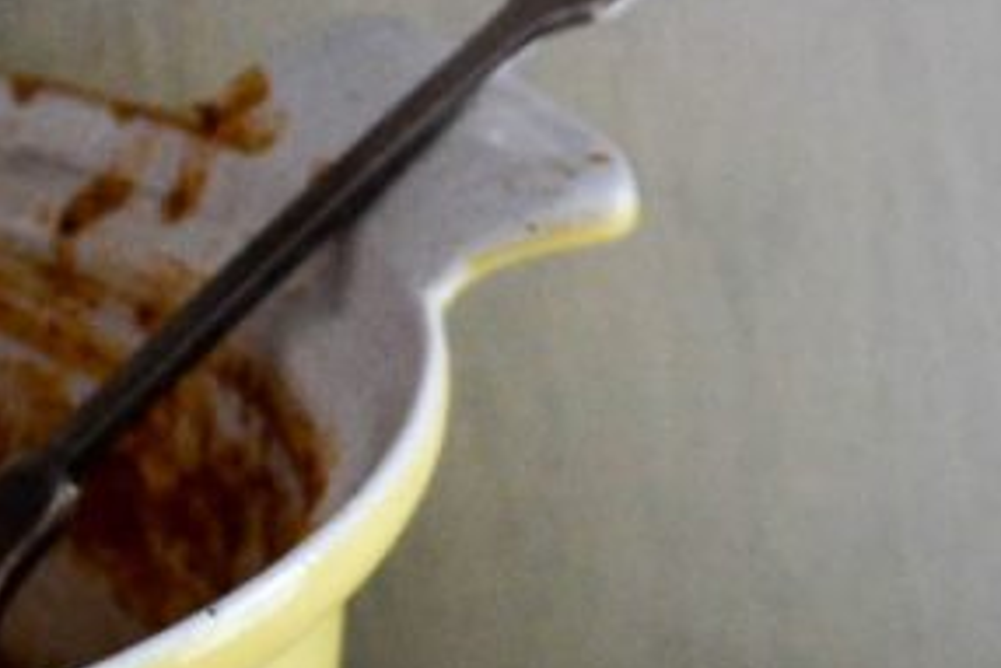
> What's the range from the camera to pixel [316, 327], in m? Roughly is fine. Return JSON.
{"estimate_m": 0.55}
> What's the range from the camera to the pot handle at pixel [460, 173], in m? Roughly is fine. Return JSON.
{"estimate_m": 0.54}
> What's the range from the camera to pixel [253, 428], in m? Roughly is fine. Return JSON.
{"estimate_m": 0.56}
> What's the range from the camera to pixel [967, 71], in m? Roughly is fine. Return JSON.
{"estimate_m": 0.61}
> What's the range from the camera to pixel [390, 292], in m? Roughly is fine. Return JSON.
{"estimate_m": 0.53}
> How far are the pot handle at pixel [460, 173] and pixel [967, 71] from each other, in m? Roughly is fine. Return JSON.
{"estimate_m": 0.09}
